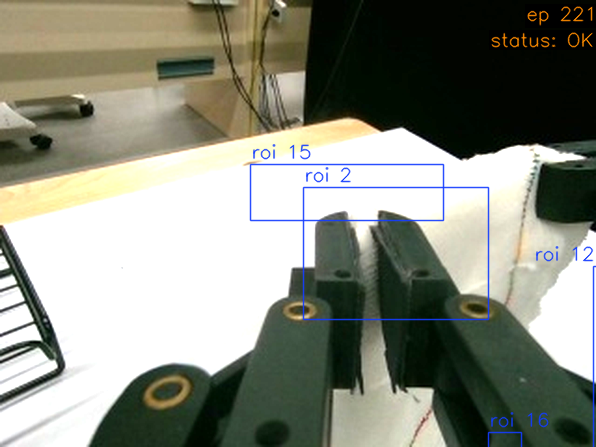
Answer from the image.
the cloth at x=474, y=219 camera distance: 13 cm
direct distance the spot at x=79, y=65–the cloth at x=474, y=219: 143 cm
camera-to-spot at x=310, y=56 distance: 144 cm
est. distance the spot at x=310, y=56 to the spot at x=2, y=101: 96 cm
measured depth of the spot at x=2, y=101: 121 cm
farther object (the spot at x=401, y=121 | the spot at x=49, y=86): The spot at x=401, y=121
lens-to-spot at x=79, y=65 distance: 127 cm
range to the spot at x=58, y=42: 121 cm
